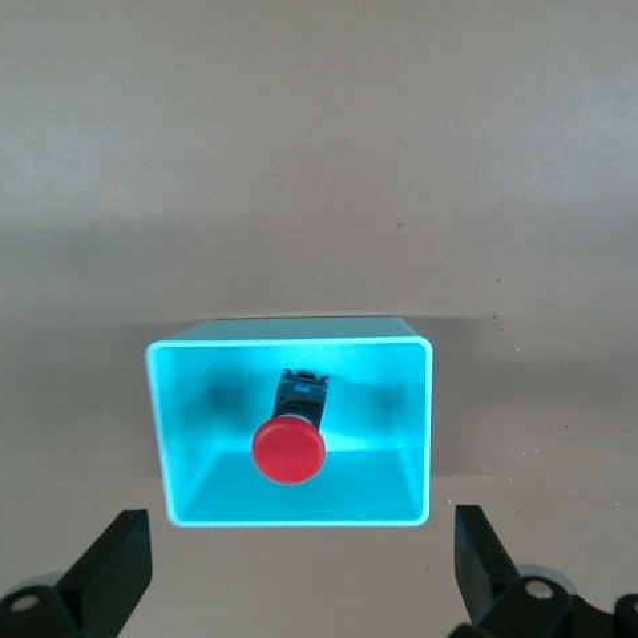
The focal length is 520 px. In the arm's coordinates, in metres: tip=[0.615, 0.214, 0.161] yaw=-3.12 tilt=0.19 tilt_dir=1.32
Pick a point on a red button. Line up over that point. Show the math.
Red button: pixel (287, 445)
Spot straight below the gripper: (334, 353)
Error right in the picture ~ -0.020 m
Error up in the picture ~ -0.023 m
Picture right, in the arm's axes = (cos(yaw), sin(yaw)) = (cos(-3.12), sin(-3.12)) = (-1.000, -0.022)
Picture up, in the arm's axes = (-sin(yaw), cos(yaw)) = (0.022, -1.000)
Move = error right * picture right + error up * picture up = -0.020 * (-1.000, -0.022) + (-0.023) * (0.022, -1.000) = (0.019, 0.023) m
Target = tip + move = (0.615, 0.214) + (0.019, 0.023) = (0.634, 0.237) m
Distance to move = sqrt(0.019**2 + 0.023**2) = 0.030 m
Lined up to begin with (within 0.02 m)? 0.030 >= 0.02, so no
